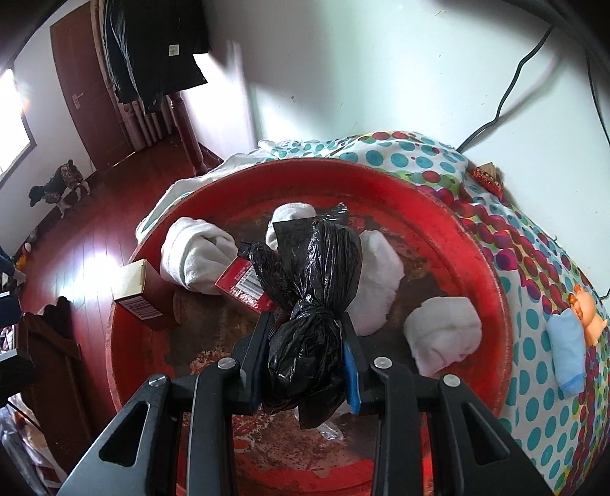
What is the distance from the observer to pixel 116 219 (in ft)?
3.956

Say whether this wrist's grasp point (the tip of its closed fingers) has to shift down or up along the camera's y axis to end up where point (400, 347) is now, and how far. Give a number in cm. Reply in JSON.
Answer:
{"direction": "down", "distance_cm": 3.1}

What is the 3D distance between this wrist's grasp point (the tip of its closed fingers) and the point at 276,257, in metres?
0.041

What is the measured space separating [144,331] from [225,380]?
15.4 cm

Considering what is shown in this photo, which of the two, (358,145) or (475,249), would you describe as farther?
(358,145)

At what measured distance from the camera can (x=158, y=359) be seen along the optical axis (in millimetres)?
155

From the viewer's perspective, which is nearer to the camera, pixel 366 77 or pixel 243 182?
pixel 243 182

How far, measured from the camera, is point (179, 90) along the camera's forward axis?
533 millimetres

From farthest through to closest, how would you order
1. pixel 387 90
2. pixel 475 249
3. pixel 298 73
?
pixel 298 73, pixel 387 90, pixel 475 249

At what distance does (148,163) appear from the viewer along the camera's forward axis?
1617 millimetres

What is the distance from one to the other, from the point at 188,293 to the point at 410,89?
1.443ft

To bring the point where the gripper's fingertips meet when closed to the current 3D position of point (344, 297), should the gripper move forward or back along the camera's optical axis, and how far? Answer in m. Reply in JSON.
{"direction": "back", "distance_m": 0.020}

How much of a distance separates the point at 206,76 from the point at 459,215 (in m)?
1.191

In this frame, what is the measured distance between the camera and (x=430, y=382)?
67 millimetres

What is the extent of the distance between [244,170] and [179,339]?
0.592ft

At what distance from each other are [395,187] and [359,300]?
0.141 m

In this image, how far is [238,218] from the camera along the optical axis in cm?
24.4

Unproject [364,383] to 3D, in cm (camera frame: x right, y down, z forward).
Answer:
(2.0, 4.1, 6.8)

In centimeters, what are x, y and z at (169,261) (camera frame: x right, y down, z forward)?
(-10.8, 0.2, 16.6)

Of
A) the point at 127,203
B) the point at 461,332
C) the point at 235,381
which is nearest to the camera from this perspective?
the point at 235,381

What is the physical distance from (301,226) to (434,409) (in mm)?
122

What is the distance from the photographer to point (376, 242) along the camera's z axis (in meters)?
0.156

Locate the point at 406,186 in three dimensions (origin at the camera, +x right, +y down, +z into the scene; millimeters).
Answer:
(105, -74, 217)

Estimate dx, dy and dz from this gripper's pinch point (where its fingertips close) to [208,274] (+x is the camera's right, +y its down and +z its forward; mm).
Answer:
(-69, -25, 28)

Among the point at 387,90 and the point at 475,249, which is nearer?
the point at 475,249

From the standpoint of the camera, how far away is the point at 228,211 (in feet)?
0.805

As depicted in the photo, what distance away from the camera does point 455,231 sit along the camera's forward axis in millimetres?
188
